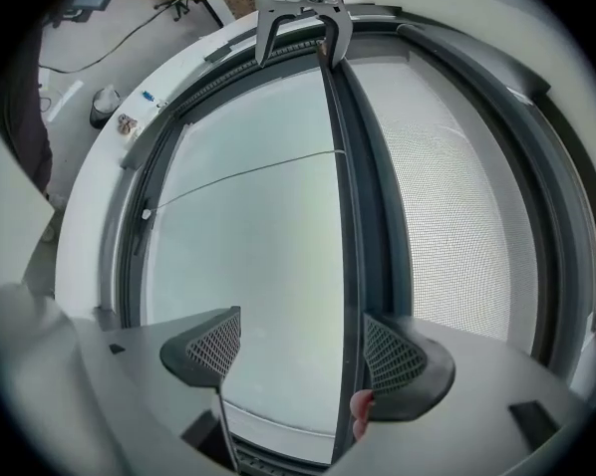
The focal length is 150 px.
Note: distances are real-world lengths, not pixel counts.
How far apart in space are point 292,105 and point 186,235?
0.357 metres

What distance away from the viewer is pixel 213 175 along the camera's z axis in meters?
0.285

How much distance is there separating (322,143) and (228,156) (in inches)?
7.90

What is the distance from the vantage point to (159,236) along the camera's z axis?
1.044 feet

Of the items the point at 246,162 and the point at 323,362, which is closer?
the point at 323,362

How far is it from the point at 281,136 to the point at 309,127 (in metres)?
0.053

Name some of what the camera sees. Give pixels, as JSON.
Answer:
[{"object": "bar", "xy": [348, 280]}]

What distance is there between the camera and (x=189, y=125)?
404mm

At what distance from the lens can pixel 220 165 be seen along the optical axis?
0.284 metres

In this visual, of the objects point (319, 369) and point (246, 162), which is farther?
point (246, 162)

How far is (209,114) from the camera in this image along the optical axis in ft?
1.234

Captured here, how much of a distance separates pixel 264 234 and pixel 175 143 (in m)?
0.524

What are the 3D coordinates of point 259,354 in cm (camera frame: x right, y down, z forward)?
(-5.5, 16.5, 18.0)

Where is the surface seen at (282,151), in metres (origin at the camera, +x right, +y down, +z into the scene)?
(-0.027, -0.148, 0.235)

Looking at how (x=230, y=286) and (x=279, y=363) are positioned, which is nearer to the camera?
(x=279, y=363)

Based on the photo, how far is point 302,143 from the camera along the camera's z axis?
0.739 ft

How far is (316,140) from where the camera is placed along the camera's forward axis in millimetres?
217

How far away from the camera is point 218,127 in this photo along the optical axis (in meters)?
0.330
